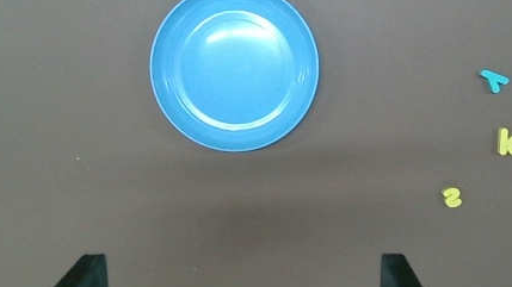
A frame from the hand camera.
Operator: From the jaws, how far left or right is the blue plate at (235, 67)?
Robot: Roughly 3.7 cm to the left for the blue plate at (235, 67).
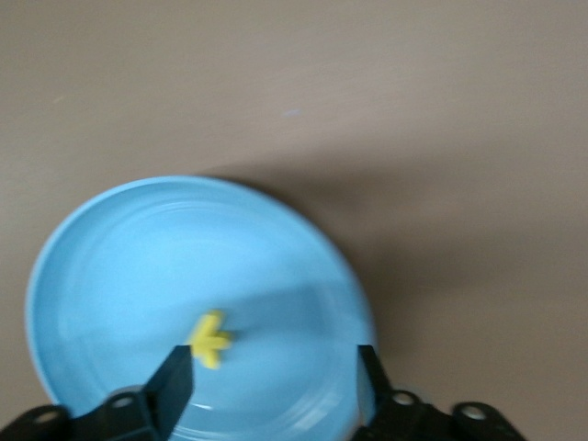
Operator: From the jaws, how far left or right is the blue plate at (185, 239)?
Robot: Roughly 5.5 cm to the left for the blue plate at (185, 239).
